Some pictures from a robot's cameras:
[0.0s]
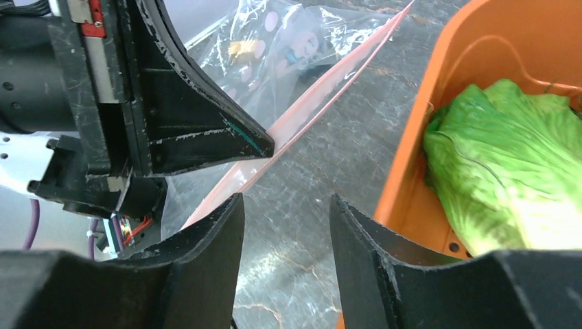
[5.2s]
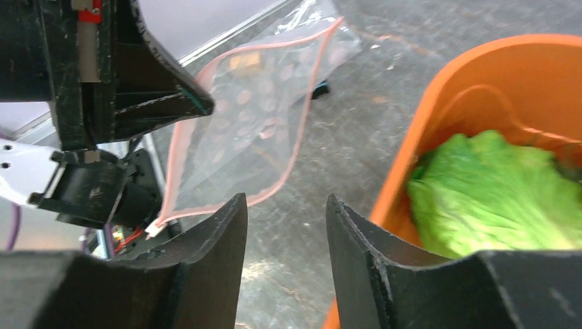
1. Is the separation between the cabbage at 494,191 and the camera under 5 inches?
No
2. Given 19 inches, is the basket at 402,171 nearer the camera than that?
Yes
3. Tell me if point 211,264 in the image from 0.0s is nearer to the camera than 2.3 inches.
No
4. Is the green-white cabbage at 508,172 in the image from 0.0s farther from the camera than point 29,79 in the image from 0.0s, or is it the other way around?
The green-white cabbage at 508,172 in the image from 0.0s
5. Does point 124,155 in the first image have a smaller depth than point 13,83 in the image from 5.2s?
No
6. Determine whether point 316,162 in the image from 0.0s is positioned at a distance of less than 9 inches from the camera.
No
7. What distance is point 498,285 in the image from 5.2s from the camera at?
About 1.3 inches
